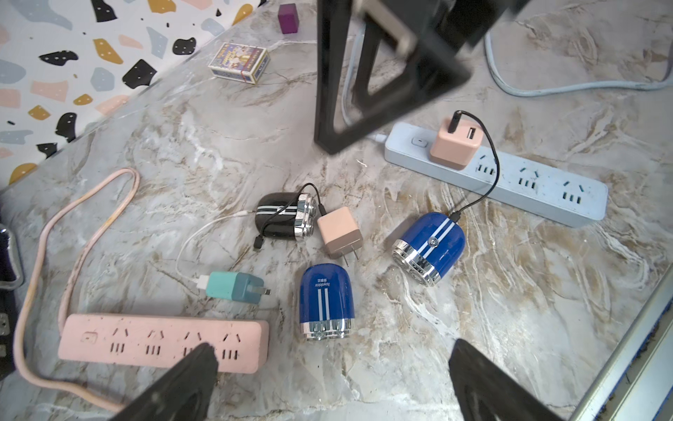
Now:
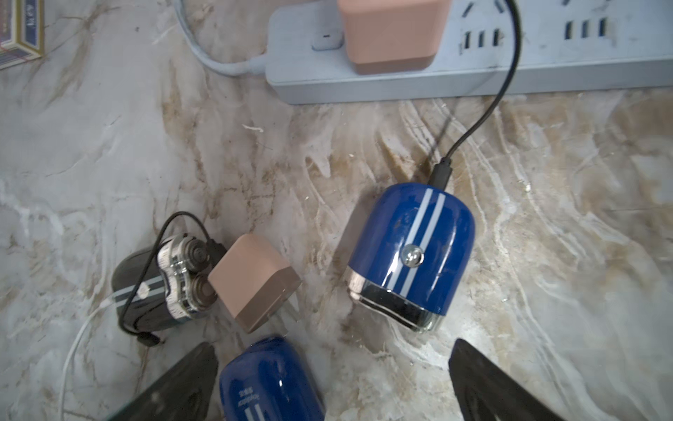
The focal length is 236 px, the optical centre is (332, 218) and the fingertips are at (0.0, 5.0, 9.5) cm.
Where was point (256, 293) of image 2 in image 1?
[343, 234]
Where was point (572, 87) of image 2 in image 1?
[520, 206]
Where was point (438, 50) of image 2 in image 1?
[467, 165]
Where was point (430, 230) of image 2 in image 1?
[444, 234]
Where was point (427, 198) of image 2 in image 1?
[446, 221]
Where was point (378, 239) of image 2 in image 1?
[419, 229]
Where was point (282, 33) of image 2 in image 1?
[399, 131]
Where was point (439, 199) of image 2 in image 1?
[451, 224]
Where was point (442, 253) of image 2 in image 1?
[448, 245]
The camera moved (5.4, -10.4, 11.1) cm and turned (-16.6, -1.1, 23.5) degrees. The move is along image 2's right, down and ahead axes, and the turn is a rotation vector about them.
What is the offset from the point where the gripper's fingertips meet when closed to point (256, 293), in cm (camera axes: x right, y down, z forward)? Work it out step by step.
Same point in image 1: (343, 234)
Lens distortion: small
With the camera's turn undone = (343, 234) rotated by (16.6, 1.1, -23.5) degrees = (339, 160)
Disparity in y = 160 - 293 = -133 px
Pixels from centre = 160 - 218 = -58 px
Depth = (focal length · move down - pixels from centre · move ahead) / disparity = (236 · (-10.4) - (-58) · 11.1) / (-133) = (-2454.4 - (-643.8)) / (-133) = -1810.6 / (-133) = 13.6 cm
Right of the camera ≈ -4.4 cm
Down from the camera ≈ 4.0 cm
From the fingertips = (right, down, depth) - fingertips = (-4.4, 4.0, 13.6) - (0.0, 5.0, 9.5) = (-4.4, -1.0, 4.1) cm
Between the fingers? no
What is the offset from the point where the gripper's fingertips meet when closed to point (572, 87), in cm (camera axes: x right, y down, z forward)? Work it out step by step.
Same point in image 1: (520, 206)
Lens distortion: small
With the camera's turn undone = (520, 206) rotated by (16.6, 1.1, -23.5) degrees = (511, 48)
Disparity in x = 511 - 572 = -61 px
Pixels from centre = 511 - 332 = 179 px
Depth = (focal length · move right - pixels from centre · move ahead) / disparity = (236 · 5.4 - 179 · 11.1) / (-61) = (1274.4 - 1986.9) / (-61) = -712.5 / (-61) = 11.7 cm
Right of the camera ≈ 11.9 cm
Down from the camera ≈ -6.1 cm
From the fingertips = (right, down, depth) - fingertips = (11.9, -6.1, 11.7) - (0.0, 5.0, 9.5) = (11.9, -11.1, 2.2) cm
Between the fingers? no
